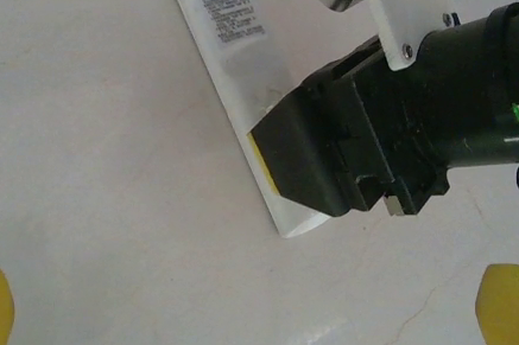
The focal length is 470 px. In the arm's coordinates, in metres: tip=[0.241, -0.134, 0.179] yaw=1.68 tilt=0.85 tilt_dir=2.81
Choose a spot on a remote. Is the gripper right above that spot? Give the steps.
Remote: pixel (225, 34)
Where the gripper would land: (104, 272)
Error right in the image ≈ 0.057 m
Error up in the image ≈ 0.134 m
Image right, in the arm's axes = (cos(yaw), sin(yaw)) = (cos(1.68), sin(1.68)) = (-0.109, 0.994)
Image up, in the arm's axes = (-sin(yaw), cos(yaw)) = (-0.994, -0.109)
Move = error right × image right + error up × image up = 0.057 × (-0.109, 0.994) + 0.134 × (-0.994, -0.109) = (-0.139, 0.042) m
Goal = tip + move = (0.241, -0.134) + (-0.139, 0.042) = (0.102, -0.092) m
Length of the move = √((-0.139)² + 0.042²) = 0.145 m
Lined up (within 0.02 m)? 0.145 ≥ 0.02, so no
